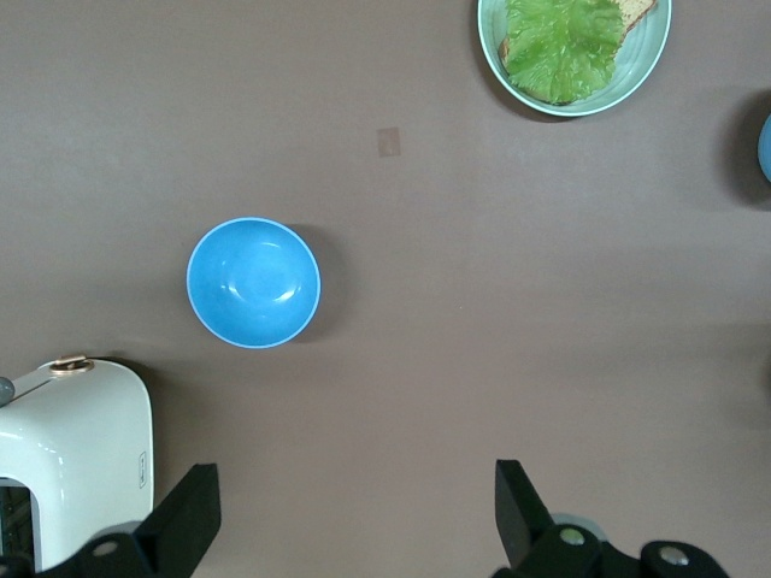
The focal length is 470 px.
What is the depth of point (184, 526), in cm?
12.4
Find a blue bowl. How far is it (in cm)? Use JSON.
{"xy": [253, 271], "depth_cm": 51.6}
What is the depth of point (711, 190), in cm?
52.4
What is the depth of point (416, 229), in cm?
52.2
